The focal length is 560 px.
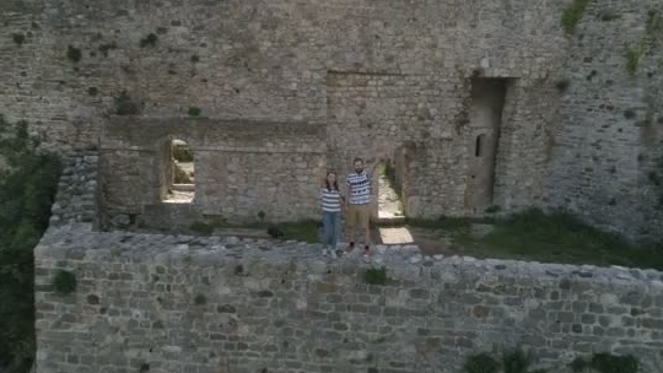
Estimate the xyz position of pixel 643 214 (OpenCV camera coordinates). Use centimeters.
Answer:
(672, 59, 1201)

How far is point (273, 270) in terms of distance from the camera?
6825mm

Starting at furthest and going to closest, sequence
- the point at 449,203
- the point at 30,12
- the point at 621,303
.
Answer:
the point at 449,203 > the point at 30,12 > the point at 621,303

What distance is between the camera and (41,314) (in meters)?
7.09

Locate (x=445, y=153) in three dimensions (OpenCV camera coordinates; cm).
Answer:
(265, -76, 1297)

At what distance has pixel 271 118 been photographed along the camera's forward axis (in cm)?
1213

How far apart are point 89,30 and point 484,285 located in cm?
945

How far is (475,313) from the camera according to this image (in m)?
6.72

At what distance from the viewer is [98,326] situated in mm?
7088

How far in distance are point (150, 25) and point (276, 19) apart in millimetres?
2641

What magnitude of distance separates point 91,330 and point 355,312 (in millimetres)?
3385

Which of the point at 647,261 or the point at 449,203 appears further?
the point at 449,203

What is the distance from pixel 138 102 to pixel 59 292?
5.87m

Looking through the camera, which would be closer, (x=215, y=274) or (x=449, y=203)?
(x=215, y=274)

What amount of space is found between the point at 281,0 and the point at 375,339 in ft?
24.8

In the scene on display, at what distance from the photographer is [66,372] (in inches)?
284

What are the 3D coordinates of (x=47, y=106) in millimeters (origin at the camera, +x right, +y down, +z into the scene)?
(-6064, -1716, 11768)

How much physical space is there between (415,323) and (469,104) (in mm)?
7260

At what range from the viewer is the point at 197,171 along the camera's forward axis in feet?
40.4

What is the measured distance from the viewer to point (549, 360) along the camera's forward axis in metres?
6.73

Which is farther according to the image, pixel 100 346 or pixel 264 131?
pixel 264 131

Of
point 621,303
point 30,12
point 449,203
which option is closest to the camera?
point 621,303

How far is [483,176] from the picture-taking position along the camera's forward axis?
13962 millimetres
